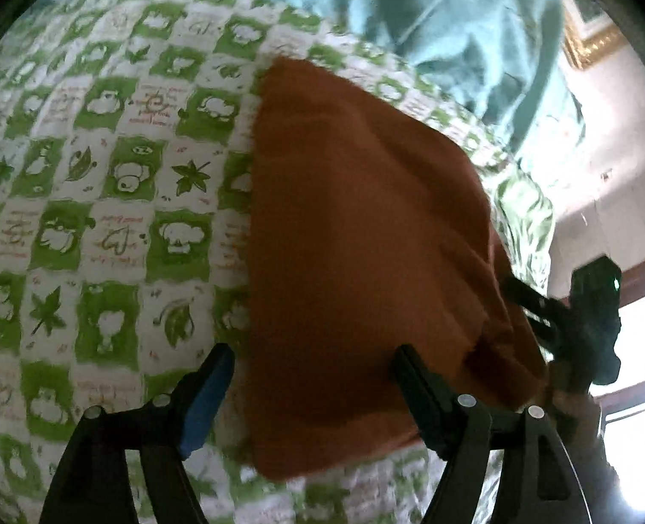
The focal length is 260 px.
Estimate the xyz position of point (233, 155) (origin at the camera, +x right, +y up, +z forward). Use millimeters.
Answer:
(-61, 75, 165)

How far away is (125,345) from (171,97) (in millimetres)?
161

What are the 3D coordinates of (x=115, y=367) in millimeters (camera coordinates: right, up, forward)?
(-102, -50, 92)

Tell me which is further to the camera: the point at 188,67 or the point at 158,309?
the point at 188,67

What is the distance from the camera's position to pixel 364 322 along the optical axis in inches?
4.84

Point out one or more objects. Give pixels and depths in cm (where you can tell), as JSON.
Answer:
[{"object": "green checked quilt", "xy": [106, 182], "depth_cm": 11.4}, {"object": "folded orange cloth", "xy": [361, 255]}]

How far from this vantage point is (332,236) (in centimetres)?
13.2

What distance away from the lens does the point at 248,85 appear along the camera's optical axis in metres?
0.169

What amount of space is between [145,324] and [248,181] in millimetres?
115

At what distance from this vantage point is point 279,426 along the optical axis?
0.372ft

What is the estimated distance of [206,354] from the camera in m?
0.123

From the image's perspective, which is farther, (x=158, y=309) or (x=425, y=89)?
(x=425, y=89)

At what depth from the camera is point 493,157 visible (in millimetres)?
347

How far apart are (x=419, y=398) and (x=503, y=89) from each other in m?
0.447

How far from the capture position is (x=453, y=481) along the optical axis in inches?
1.53

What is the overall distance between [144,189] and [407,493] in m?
0.296

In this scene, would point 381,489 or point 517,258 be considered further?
point 517,258

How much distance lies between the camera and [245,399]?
12.9 centimetres
